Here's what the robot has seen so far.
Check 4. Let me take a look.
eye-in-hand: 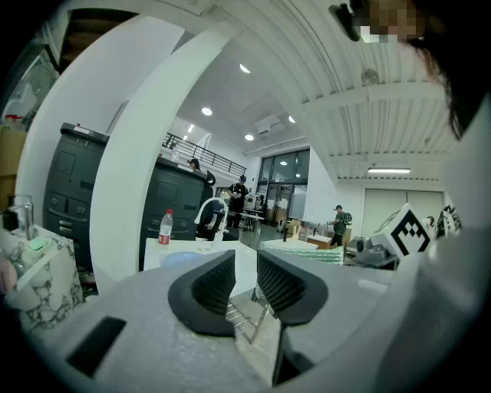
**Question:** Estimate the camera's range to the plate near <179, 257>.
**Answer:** roughly 52 cm

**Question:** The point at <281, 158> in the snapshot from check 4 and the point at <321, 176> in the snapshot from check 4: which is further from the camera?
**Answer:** the point at <281, 158> in the snapshot from check 4

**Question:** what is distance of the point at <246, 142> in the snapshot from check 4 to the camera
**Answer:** roughly 720 cm

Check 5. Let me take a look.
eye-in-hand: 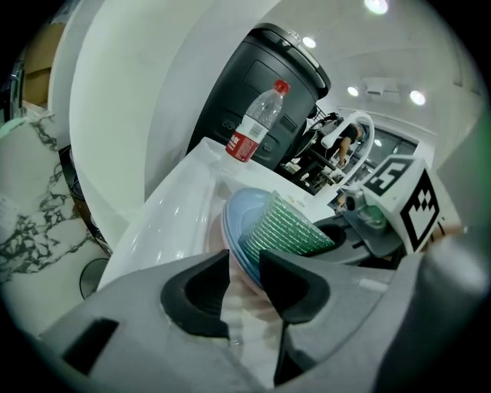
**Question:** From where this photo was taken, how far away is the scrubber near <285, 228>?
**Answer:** roughly 12 cm

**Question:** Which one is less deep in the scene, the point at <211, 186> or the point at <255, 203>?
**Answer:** the point at <211, 186>

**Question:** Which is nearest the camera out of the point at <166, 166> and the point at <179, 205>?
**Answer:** the point at <179, 205>

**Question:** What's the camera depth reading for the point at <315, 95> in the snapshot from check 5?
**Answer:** roughly 45 cm

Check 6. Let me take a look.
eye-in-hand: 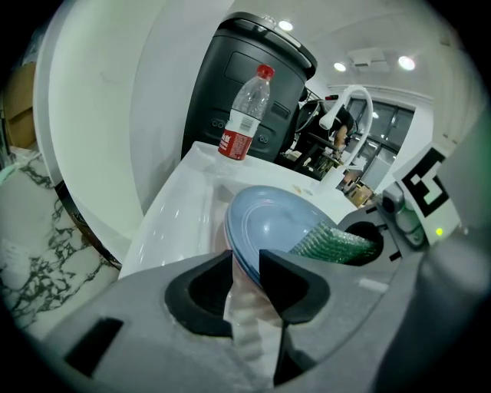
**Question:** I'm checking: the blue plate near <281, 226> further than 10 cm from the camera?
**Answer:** yes

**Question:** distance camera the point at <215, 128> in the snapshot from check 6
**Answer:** roughly 45 cm

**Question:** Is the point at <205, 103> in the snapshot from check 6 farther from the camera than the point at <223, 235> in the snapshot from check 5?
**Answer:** yes

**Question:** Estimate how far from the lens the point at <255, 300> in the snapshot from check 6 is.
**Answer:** roughly 9 cm

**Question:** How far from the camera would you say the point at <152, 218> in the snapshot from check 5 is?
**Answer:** roughly 9 cm

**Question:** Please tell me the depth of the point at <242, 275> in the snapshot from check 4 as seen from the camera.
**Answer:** roughly 54 cm

